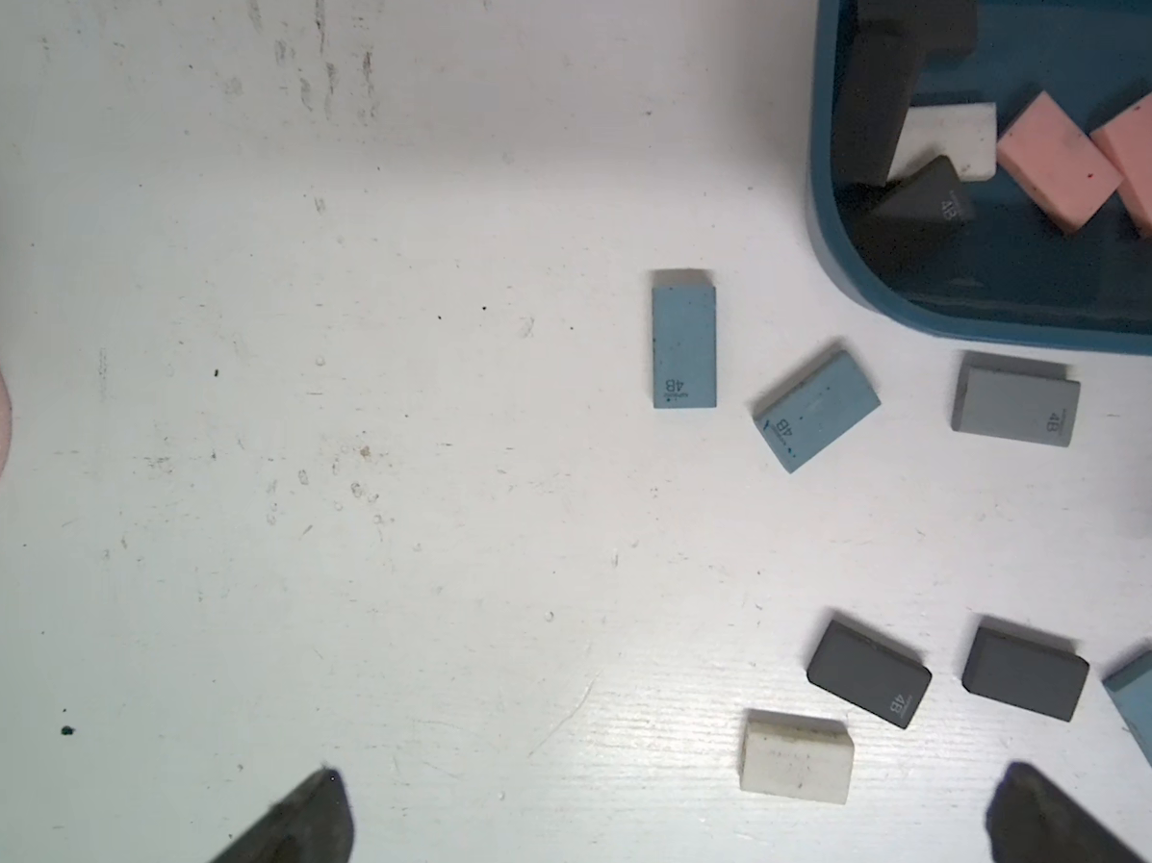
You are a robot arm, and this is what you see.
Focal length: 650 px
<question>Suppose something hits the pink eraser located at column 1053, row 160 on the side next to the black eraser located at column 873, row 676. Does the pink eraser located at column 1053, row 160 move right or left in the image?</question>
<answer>Right</answer>
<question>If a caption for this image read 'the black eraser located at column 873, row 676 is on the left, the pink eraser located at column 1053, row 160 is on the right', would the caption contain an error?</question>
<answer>No</answer>
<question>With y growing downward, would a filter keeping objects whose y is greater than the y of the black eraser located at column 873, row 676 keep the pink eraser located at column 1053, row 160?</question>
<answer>No</answer>
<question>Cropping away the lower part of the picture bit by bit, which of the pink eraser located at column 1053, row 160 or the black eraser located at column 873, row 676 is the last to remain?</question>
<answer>The pink eraser</answer>
